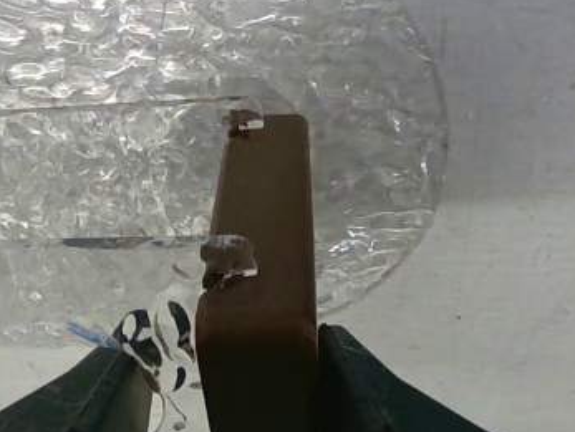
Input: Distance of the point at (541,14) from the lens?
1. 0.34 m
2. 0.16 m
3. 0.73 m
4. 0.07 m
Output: 2
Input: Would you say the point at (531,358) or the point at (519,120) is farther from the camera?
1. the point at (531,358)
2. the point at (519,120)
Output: 1
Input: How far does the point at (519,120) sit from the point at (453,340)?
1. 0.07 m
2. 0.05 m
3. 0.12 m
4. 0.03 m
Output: 1
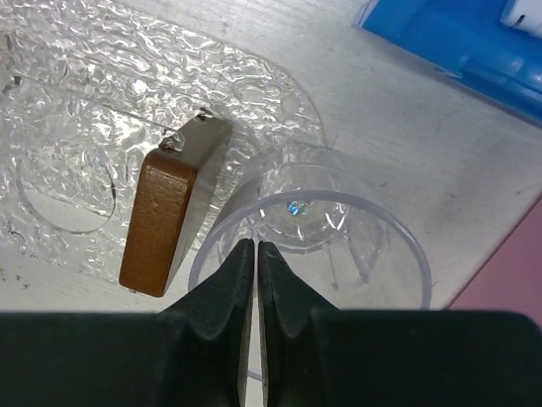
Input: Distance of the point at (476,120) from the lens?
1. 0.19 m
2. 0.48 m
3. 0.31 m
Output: 1
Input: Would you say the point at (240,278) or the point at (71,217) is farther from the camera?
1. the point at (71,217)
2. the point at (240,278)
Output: 1
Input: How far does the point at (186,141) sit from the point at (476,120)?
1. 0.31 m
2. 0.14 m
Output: 2
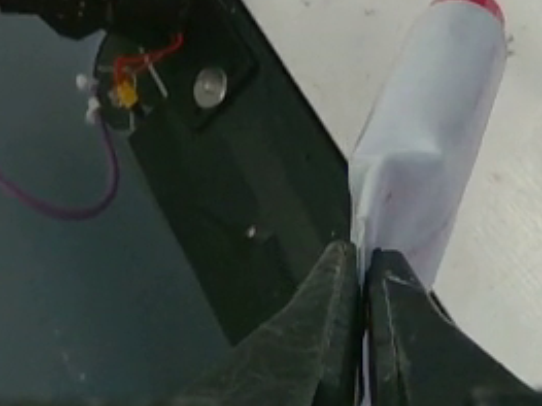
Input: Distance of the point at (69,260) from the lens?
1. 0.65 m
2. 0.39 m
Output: 1
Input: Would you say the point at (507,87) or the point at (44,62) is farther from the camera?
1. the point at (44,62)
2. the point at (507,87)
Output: 1
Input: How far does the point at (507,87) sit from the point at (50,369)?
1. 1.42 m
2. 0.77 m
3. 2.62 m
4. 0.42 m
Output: 4
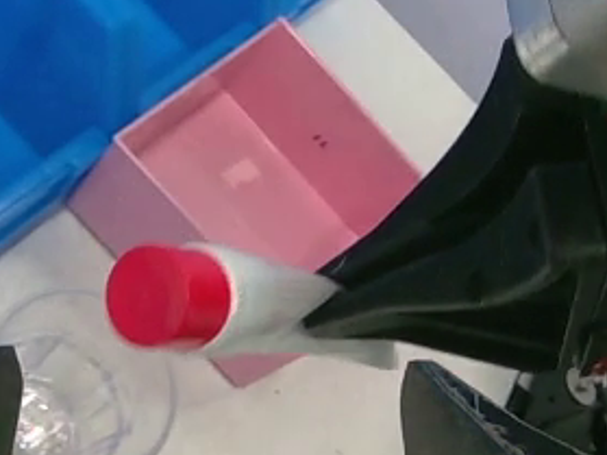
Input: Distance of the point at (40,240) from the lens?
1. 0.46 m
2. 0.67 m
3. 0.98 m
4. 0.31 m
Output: 1
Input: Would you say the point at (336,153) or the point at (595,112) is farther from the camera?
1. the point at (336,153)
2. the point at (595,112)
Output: 1
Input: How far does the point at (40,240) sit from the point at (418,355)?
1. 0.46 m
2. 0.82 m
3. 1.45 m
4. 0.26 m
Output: 4
